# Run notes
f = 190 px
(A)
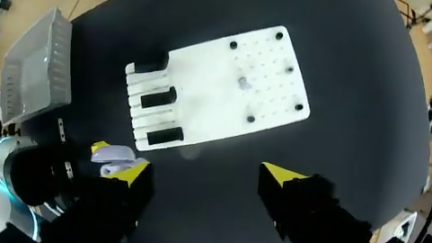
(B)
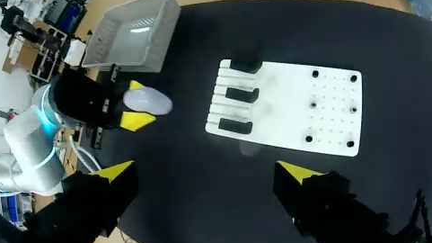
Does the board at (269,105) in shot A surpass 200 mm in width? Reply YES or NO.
NO.
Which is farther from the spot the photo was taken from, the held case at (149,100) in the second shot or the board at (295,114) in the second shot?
The board.
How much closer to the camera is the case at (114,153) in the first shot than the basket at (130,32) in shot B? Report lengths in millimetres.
441 mm.
